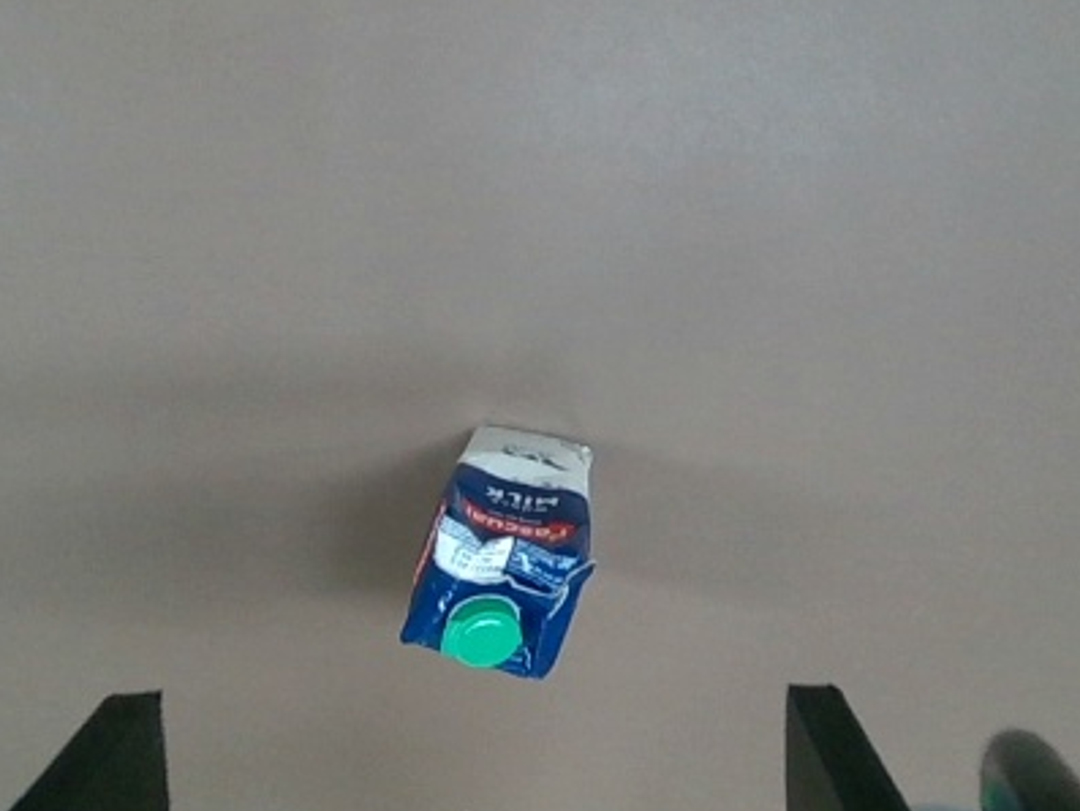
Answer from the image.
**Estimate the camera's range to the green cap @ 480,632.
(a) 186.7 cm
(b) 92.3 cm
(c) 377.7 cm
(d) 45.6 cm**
d

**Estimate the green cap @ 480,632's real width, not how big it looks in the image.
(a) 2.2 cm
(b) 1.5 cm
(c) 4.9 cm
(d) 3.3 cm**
d

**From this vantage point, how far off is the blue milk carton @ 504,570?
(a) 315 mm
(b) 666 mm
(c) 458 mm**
c

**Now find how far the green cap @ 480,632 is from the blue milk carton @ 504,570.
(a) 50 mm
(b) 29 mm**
b

